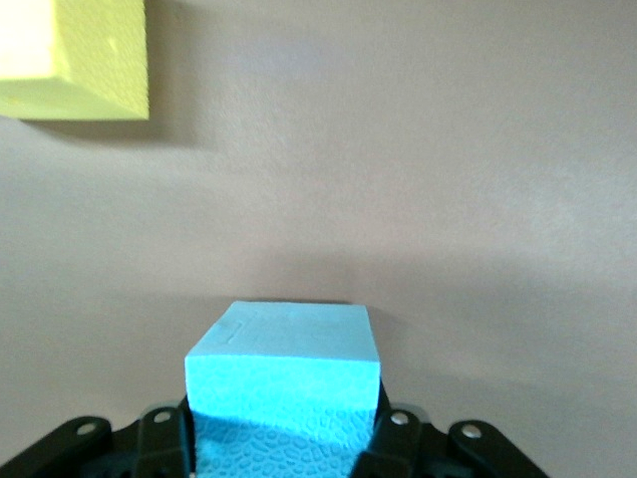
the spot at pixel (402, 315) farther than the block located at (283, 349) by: 5.6 cm
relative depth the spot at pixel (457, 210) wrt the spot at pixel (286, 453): 5.4 cm
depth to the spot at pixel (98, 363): 19.0 cm
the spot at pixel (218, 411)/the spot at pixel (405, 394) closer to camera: the spot at pixel (218, 411)
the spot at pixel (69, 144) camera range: 18.1 cm
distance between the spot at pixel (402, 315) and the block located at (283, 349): 7.6 cm
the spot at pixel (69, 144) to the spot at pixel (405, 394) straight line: 19.8 cm
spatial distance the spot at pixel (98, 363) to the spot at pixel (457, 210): 18.8 cm
